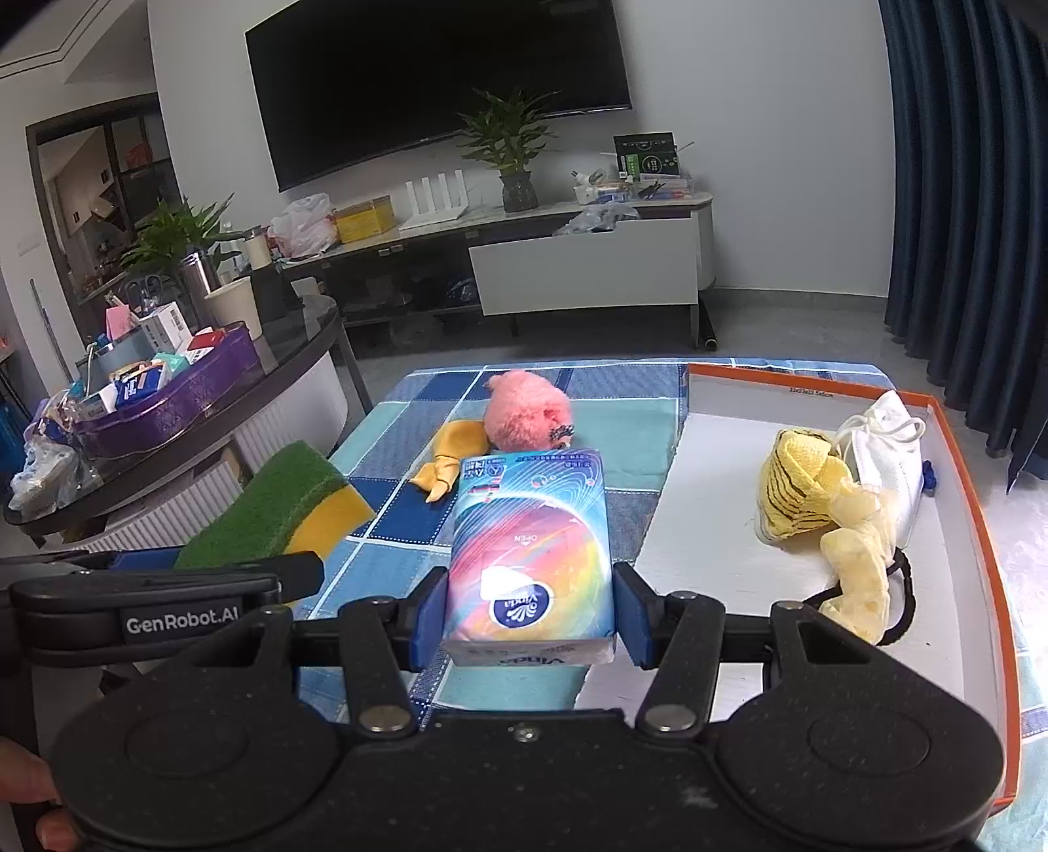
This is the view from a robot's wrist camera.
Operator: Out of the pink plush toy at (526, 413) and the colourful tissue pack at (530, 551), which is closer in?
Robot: the colourful tissue pack
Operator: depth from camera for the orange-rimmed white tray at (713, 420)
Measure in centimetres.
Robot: 41.1 cm
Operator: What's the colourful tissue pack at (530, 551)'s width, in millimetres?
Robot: 45 mm
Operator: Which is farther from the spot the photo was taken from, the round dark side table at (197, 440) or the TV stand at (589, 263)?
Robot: the TV stand
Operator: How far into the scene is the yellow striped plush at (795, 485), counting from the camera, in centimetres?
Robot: 26.0 cm
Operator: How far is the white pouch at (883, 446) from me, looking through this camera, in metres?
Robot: 0.262 m
